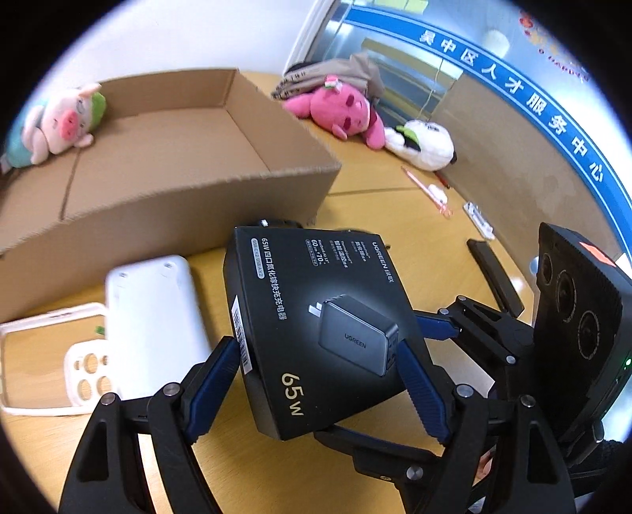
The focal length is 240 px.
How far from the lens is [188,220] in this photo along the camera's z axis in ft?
0.47

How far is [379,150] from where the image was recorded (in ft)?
1.65

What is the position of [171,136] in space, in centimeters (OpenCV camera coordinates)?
(-20.5, -19.2, 25.4)

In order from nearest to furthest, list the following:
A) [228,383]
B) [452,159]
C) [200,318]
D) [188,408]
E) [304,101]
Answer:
[188,408] < [228,383] < [200,318] < [304,101] < [452,159]

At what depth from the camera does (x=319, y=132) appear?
1.428 feet

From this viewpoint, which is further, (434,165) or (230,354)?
(434,165)

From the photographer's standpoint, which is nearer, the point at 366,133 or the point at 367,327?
the point at 367,327

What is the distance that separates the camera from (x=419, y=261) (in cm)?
30.2

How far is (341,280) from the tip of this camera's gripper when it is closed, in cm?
3.4

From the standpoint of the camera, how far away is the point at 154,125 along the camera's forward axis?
25.7 cm

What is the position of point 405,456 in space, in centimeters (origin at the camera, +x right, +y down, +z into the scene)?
(3.6, 7.4, 7.4)

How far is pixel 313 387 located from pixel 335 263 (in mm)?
67

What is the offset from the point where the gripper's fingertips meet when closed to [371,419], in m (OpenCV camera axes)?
(0.042, 0.079, 0.032)

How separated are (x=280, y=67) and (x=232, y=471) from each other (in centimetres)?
116.2

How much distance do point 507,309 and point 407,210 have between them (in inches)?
9.80

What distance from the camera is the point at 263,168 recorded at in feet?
0.92

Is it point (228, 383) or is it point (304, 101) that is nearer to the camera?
point (228, 383)

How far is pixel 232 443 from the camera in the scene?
0.12 m

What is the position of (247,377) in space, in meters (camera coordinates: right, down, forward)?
(-0.034, 0.050, 0.107)

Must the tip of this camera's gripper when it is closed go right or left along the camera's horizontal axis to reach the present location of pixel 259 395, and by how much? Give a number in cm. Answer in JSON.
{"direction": "left", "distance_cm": 2.6}

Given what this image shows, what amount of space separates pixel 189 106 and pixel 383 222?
395 millimetres

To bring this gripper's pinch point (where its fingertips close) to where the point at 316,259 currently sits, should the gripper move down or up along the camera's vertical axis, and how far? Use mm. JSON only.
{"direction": "up", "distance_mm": 42}

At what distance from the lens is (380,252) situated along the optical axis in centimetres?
15.5

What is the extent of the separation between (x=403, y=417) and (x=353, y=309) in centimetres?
13.0

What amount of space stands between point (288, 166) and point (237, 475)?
290 millimetres

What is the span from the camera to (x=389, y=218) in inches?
13.06

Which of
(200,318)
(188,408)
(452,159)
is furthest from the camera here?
(452,159)
